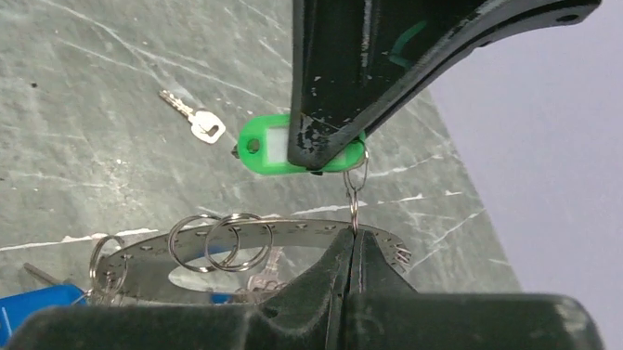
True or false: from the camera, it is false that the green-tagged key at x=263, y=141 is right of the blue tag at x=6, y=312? False.
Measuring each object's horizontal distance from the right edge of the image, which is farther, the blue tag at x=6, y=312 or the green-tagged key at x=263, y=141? The blue tag.
